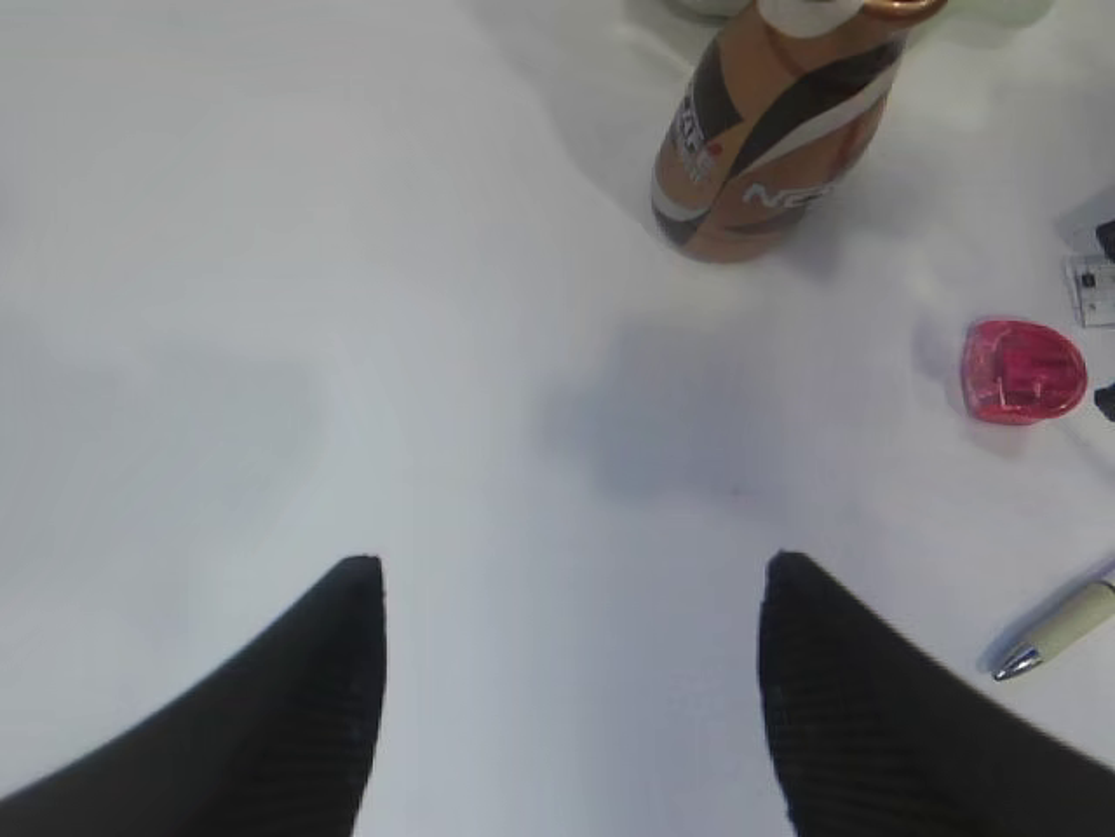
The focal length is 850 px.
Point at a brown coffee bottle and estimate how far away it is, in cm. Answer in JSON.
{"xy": [779, 112], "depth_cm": 23.7}
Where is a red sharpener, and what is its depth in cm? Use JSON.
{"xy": [1023, 374], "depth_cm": 31.7}
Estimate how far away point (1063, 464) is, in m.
0.328
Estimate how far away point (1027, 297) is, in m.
0.343
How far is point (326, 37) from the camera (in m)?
0.335
